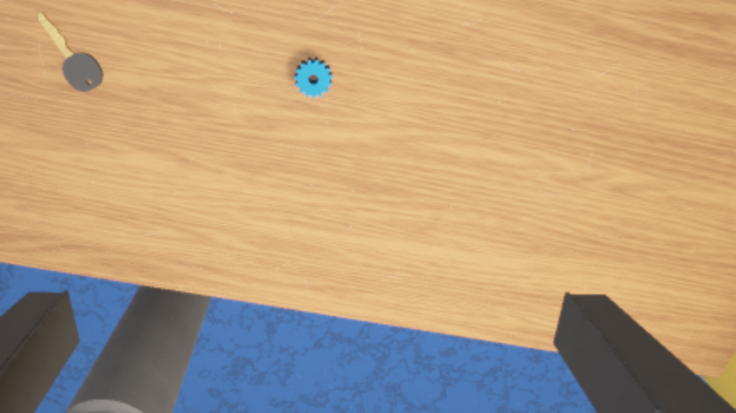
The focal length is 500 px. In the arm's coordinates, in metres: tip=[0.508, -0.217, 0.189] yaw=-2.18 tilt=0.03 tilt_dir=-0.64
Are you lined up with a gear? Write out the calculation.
Gear: pixel (313, 84)
Where the gripper would land: (316, 91)
Gap right in the image ≈ -0.002 m
Gap up in the image ≈ 0.007 m
Image right, in the arm's axes = (cos(yaw), sin(yaw)) = (cos(-2.18), sin(-2.18)) = (-0.572, -0.820)
Image up, in the arm's axes = (-sin(yaw), cos(yaw)) = (0.820, -0.572)
Move = gap right × image right + gap up × image up = -0.002 × (-0.572, -0.820) + 0.007 × (0.820, -0.572) = (0.007, -0.002) m
Goal = tip + move = (0.508, -0.217) + (0.007, -0.002) = (0.515, -0.219) m
Length of the move = √(0.007² + (-0.002)²) = 0.007 m
Lined up (within 0.02 m)? 0.007 < 0.02, so yes
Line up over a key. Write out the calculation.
Key: pixel (74, 62)
Where the gripper would land: (316, 91)
Gap right in the image ≈ -0.163 m
Gap up in the image ≈ 0.019 m
Image right, in the arm's axes = (cos(yaw), sin(yaw)) = (cos(-2.18), sin(-2.18)) = (-0.572, -0.820)
Image up, in the arm's axes = (-sin(yaw), cos(yaw)) = (0.820, -0.572)
Move = gap right × image right + gap up × image up = -0.163 × (-0.572, -0.820) + 0.019 × (0.820, -0.572) = (0.109, 0.123) m
Goal = tip + move = (0.508, -0.217) + (0.109, 0.123) = (0.617, -0.094) m
Length of the move = √(0.109² + 0.123²) = 0.164 m
Lined up already (within 0.02 m)? 0.164 ≥ 0.02, so no
